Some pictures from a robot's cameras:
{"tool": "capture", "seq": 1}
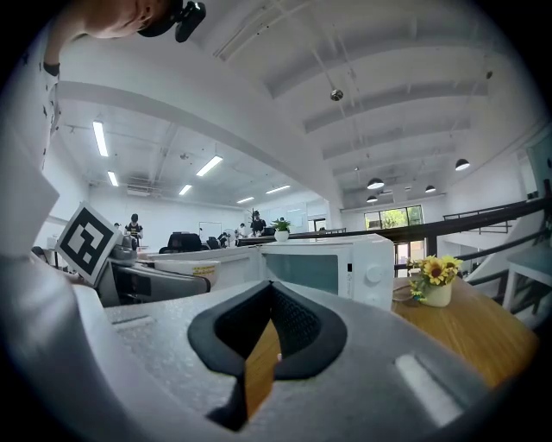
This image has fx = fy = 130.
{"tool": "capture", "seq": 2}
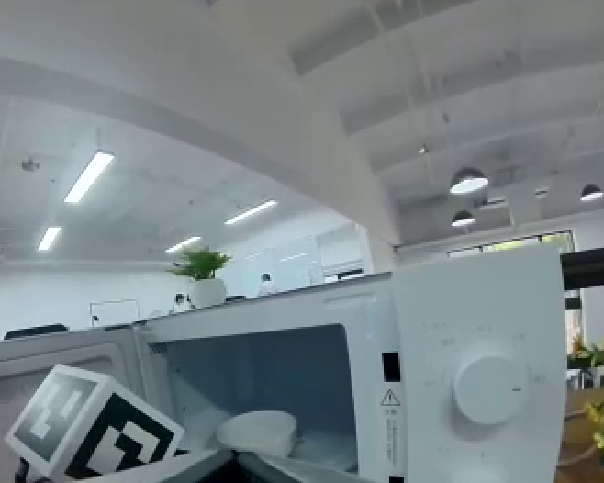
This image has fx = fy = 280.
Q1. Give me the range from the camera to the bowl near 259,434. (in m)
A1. 0.27 m

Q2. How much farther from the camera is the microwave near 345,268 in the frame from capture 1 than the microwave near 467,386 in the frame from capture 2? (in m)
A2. 0.20 m

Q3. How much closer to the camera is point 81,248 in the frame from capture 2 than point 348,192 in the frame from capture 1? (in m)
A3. 1.00 m

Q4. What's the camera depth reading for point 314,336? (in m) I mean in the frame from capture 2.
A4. 0.48 m

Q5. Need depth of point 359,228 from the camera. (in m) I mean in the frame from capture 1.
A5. 5.38 m

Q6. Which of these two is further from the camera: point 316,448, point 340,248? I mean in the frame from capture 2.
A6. point 340,248

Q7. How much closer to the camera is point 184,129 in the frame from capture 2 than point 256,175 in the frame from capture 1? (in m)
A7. 3.43 m

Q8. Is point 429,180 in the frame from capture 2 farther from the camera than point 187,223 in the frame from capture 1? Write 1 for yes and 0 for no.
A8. 1

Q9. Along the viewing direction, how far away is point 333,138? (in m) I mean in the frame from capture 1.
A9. 3.36 m

